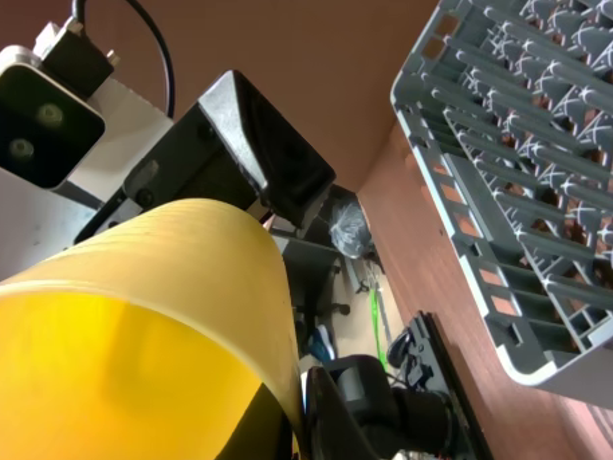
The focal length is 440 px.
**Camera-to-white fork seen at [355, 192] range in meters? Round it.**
I can't find the white fork in this picture.

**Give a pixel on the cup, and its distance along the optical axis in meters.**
[102, 349], 0.13 m

